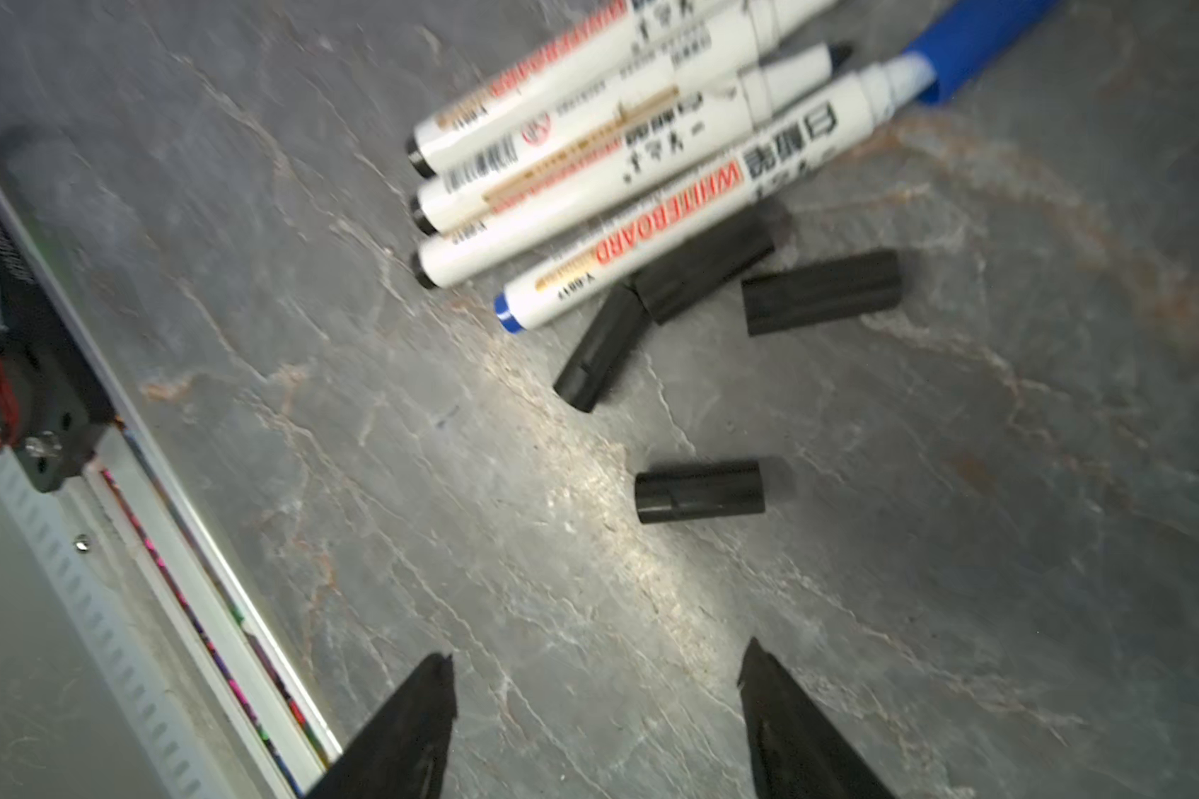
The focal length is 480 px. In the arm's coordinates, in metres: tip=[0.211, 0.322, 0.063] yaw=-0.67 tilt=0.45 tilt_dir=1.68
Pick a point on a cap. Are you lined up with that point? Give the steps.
Cap: pixel (681, 493)
Going straight down, the gripper lands at: (650, 555)
Gap right in the picture ≈ 0.010 m
Gap up in the picture ≈ 0.023 m
Picture right, in the arm's axes = (cos(yaw), sin(yaw)) = (cos(-0.67), sin(-0.67)) = (0.784, -0.621)
Picture up, in the arm's axes = (-sin(yaw), cos(yaw)) = (0.621, 0.784)
Move = gap right × picture right + gap up × picture up = 0.010 × (0.784, -0.621) + 0.023 × (0.621, 0.784) = (0.022, 0.012) m
Goal = tip + move = (0.211, 0.322) + (0.022, 0.012) = (0.233, 0.334) m
Distance to move = √(0.022² + 0.012²) = 0.025 m
Lined up (within 0.02 m)? 0.025 ≥ 0.02, so no
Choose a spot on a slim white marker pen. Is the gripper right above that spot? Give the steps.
Slim white marker pen: pixel (742, 30)
Going straight down, the gripper lands at: (650, 555)
Gap right in the picture ≈ 0.022 m
Gap up in the picture ≈ 0.128 m
Picture right, in the arm's axes = (cos(yaw), sin(yaw)) = (cos(-0.67), sin(-0.67)) = (0.784, -0.621)
Picture up, in the arm's axes = (-sin(yaw), cos(yaw)) = (0.621, 0.784)
Move = gap right × picture right + gap up × picture up = 0.022 × (0.784, -0.621) + 0.128 × (0.621, 0.784) = (0.097, 0.087) m
Goal = tip + move = (0.211, 0.322) + (0.097, 0.087) = (0.308, 0.409) m
Distance to move = √(0.097² + 0.087²) = 0.130 m
Lined up (within 0.02 m)? 0.130 ≥ 0.02, so no
